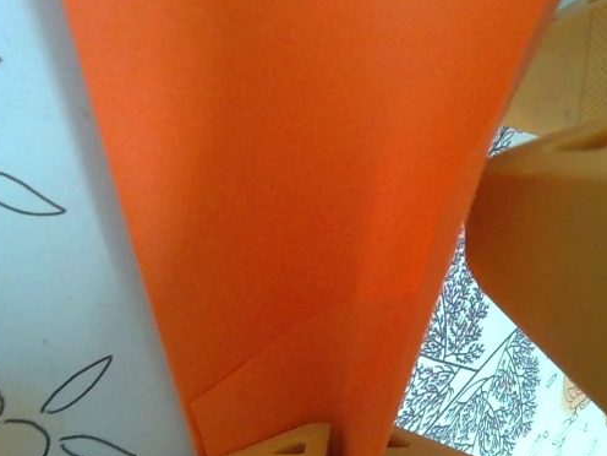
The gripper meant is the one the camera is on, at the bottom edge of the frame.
What move in the plane perpendicular to the gripper's axis makes the tool tip face the creased orange sheet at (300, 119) head-on? [m] A rough figure will do. Answer in a sentence.
=> Before approaching the creased orange sheet, the arm must first move 0.01 meters left and 0.06 meters up.
how to center the jaws on the paper at (65, 423)? left or right, up or down, how much
[m] A rough figure will do. Answer in a sentence.
=> To center the paper at (65, 423) on the tool axis, the gripper moves 0.04 meters left and 0.02 meters up.
